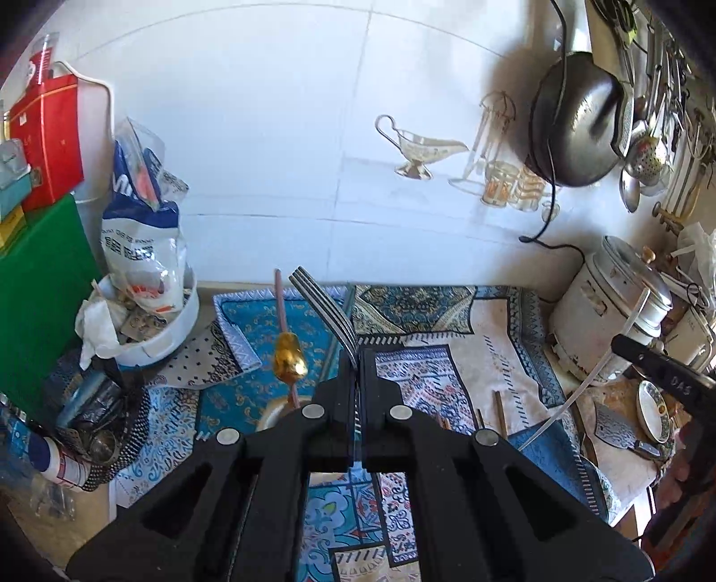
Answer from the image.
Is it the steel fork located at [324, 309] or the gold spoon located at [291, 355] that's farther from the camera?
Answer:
gold spoon
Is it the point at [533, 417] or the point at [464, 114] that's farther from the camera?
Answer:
point at [533, 417]
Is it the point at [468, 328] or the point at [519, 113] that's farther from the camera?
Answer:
point at [468, 328]
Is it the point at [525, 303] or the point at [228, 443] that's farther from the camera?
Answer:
point at [525, 303]
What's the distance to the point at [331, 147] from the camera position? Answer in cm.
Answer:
31.1
